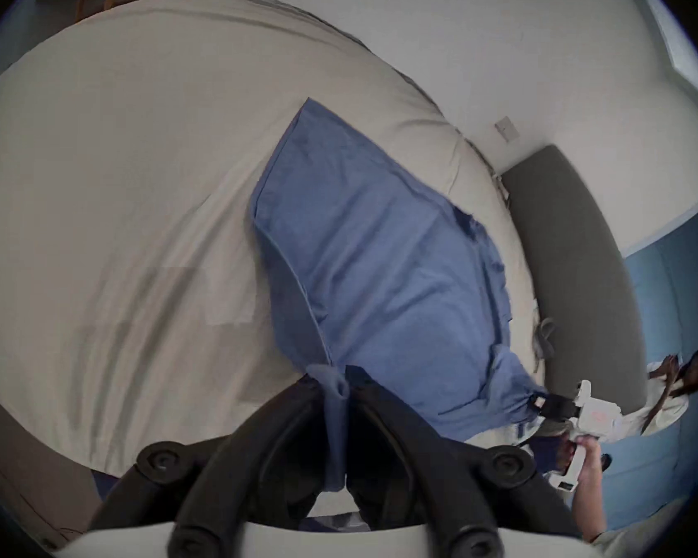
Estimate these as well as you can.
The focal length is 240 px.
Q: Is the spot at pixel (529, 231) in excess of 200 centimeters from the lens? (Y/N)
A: N
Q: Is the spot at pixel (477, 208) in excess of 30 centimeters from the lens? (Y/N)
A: Y
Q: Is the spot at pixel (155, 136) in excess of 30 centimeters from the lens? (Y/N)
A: N
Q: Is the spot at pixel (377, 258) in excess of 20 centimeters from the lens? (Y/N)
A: Y
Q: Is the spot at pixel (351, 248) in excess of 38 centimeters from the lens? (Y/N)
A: N
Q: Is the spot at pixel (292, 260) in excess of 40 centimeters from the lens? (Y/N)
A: N
